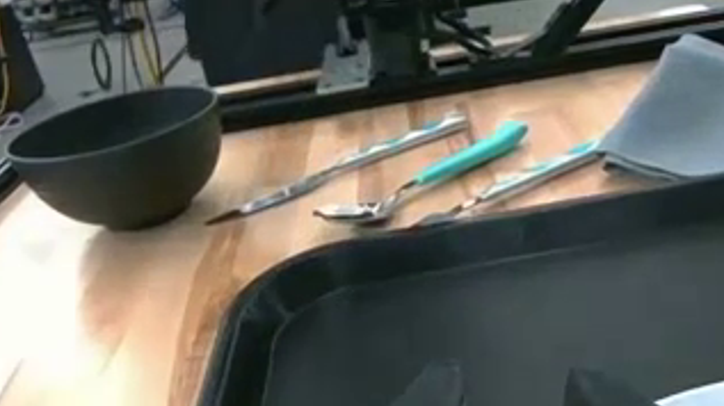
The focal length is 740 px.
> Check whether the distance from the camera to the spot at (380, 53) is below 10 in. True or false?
false
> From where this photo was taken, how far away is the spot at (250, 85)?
~32.1 in
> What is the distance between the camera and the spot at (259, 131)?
~29.2 in
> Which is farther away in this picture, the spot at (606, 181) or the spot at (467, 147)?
the spot at (467, 147)
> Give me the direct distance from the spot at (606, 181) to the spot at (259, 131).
~14.4 in
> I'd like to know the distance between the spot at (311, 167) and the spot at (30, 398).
~11.5 in
